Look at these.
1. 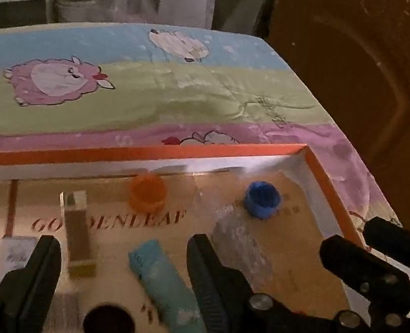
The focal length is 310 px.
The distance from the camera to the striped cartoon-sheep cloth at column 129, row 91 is 33.4 centimetres.
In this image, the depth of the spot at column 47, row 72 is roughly 32.8 centimetres.
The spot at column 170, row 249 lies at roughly 21.3 centimetres from the camera.
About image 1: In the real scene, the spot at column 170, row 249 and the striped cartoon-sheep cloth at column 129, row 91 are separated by 19.5 centimetres, point to point.
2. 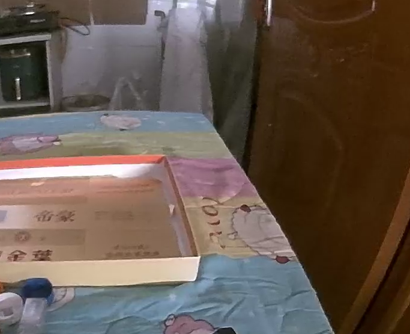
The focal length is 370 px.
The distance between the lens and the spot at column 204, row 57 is 164.0 centimetres.
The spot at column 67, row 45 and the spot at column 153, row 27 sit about 54.1 centimetres from each other.
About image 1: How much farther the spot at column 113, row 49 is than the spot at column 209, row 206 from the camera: 14.4 centimetres.
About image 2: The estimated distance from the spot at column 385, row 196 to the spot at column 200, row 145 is 35.3 centimetres.
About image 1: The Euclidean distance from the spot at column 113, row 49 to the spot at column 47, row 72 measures 10.3 centimetres.
